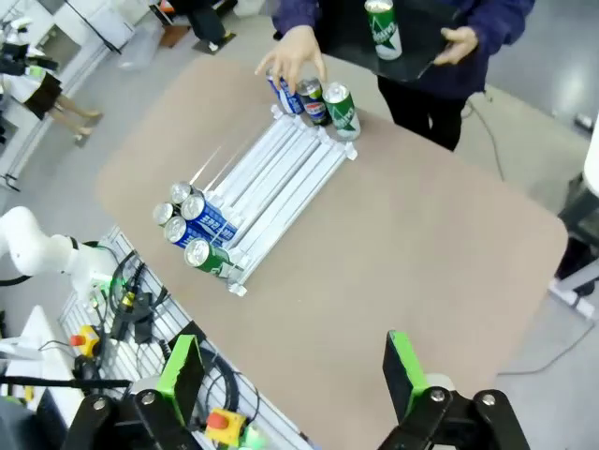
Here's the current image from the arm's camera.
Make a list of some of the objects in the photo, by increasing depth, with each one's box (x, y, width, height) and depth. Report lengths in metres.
blue beverage can: [164, 217, 40, 31]; 0.602 m
blue beverage can: [181, 192, 57, 49]; 0.607 m
white can rack: [201, 105, 157, 191]; 0.736 m
blue beverage can: [266, 68, 38, 46]; 0.747 m
clear plastic bin: [118, 22, 46, 48]; 2.748 m

